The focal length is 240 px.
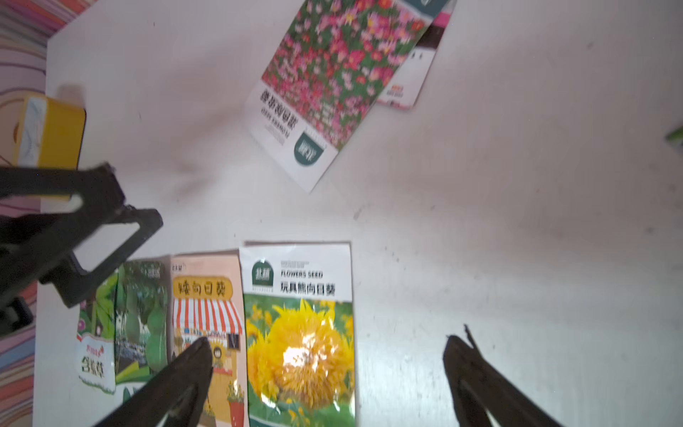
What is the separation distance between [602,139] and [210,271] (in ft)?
1.078

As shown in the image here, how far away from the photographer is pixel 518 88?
0.158 meters

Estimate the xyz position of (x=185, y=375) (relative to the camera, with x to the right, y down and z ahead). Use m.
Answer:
(-0.043, 0.045, 0.071)

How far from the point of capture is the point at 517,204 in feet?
0.507

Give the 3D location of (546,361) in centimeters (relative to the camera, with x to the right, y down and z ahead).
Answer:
(13.2, 8.4, 14.5)

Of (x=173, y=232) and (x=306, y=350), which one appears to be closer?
(x=306, y=350)

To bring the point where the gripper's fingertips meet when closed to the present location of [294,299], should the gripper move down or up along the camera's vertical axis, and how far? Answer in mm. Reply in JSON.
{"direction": "down", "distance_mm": 21}

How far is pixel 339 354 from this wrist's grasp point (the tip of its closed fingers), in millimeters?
117

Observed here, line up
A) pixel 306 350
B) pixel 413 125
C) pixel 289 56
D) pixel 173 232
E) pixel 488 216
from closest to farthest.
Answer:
pixel 488 216
pixel 413 125
pixel 306 350
pixel 289 56
pixel 173 232

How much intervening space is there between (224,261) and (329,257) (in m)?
0.121

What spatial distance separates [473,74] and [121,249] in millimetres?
293

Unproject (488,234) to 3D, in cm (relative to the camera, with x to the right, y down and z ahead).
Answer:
(10.6, 1.3, 16.0)

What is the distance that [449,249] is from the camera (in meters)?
0.169

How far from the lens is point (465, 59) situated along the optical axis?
0.171 m

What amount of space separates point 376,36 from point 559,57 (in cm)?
12.4

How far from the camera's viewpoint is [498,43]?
163 millimetres

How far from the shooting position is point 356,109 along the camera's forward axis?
0.202 metres

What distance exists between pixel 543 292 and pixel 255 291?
0.739 feet

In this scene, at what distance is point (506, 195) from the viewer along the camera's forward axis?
15.7 centimetres

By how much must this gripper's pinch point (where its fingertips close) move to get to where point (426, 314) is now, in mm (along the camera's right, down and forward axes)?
(69, 17, 78)

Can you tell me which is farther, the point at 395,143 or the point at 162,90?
the point at 162,90

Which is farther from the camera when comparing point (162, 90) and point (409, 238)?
point (162, 90)

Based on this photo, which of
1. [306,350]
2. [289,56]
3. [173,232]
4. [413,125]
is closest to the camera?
[413,125]

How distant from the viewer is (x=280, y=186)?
230 mm

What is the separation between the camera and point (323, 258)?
207 millimetres

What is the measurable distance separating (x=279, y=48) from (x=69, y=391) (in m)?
0.559

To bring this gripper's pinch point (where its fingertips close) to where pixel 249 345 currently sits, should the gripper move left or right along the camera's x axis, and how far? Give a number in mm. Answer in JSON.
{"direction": "left", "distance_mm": 79}
